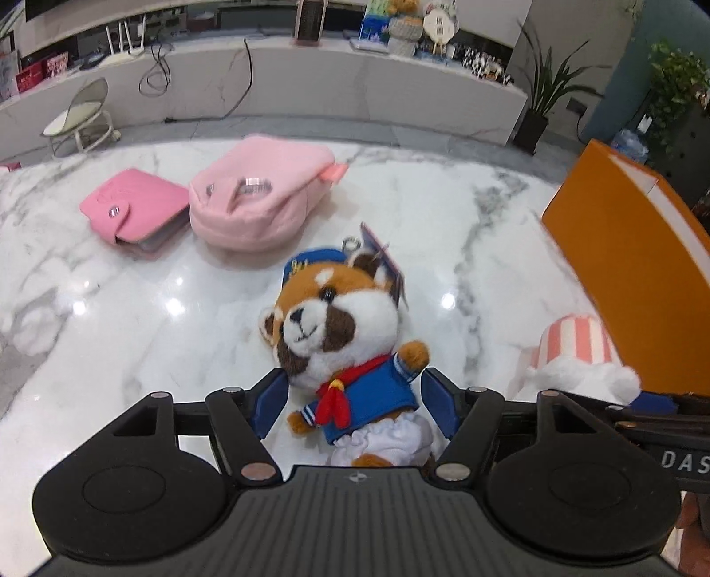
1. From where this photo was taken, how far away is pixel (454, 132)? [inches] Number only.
53.0
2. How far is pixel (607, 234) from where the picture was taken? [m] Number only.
0.246
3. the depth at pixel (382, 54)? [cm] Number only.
105.2
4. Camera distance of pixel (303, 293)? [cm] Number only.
14.8
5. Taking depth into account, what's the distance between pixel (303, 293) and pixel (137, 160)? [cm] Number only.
29.1
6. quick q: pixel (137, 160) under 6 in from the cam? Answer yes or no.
no
